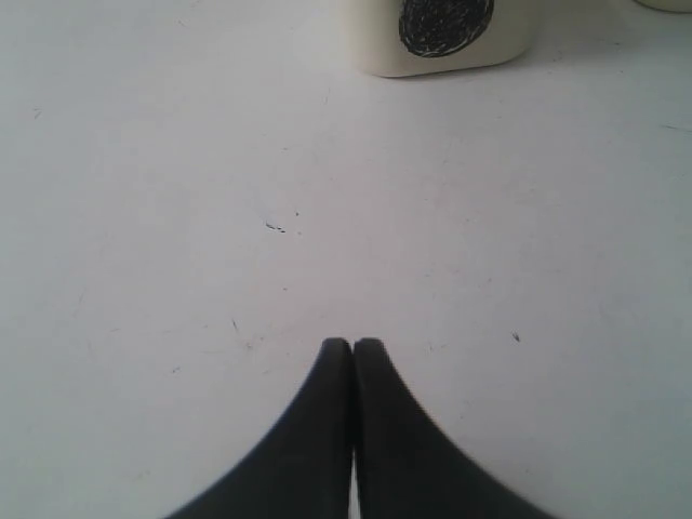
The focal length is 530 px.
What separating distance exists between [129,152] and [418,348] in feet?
0.853

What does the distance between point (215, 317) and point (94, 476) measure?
3.40 inches

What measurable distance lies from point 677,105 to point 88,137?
0.426m

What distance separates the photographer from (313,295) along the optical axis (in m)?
0.280

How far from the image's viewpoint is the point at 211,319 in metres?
0.275

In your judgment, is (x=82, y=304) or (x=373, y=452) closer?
(x=373, y=452)

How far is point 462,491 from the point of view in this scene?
0.210 ft

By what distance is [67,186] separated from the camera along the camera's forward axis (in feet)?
1.198

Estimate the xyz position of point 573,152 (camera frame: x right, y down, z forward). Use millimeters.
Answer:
(149, -53, 347)

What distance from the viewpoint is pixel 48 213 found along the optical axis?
34.6 cm

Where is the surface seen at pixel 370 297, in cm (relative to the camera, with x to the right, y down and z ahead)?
(1.4, 3.3, 27.7)

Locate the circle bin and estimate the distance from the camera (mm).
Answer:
[372,43], 395 mm

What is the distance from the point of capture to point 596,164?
1.107 feet

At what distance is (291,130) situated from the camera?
39.2 centimetres

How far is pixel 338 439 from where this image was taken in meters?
0.078

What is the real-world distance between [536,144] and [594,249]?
3.81 inches

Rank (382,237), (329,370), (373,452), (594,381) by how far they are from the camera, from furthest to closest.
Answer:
(382,237) > (594,381) > (329,370) > (373,452)

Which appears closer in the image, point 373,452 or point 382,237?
point 373,452
